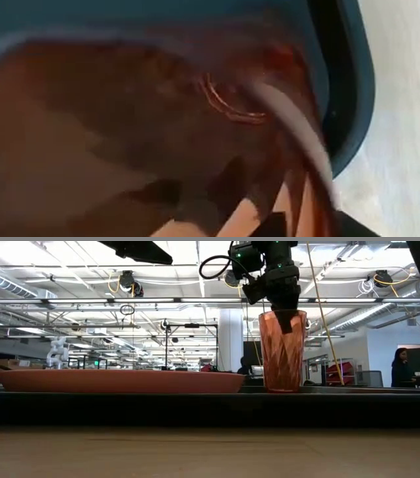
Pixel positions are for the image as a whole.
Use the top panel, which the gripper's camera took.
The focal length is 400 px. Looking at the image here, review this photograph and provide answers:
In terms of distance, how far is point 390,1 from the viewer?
0.203 meters

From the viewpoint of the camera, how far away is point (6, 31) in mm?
240

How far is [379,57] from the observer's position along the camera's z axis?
0.212 metres

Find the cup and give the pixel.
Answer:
(129, 169)

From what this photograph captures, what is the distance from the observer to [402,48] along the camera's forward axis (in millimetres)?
209

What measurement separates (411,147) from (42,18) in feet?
0.722

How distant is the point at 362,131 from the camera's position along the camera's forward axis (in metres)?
0.210

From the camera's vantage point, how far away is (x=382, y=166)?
22.9cm

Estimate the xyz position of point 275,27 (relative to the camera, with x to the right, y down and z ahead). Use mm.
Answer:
(35, -48, 214)

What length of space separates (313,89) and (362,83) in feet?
0.090

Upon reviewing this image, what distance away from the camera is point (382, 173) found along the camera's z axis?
0.231 m

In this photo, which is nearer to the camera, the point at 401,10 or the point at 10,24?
the point at 401,10

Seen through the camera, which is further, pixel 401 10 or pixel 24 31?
pixel 24 31

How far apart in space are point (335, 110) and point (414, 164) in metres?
0.062

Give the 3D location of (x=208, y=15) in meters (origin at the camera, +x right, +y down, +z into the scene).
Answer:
(0.000, -0.054, 0.220)

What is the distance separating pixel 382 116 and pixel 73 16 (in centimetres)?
17.9

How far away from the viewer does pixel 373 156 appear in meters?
0.228
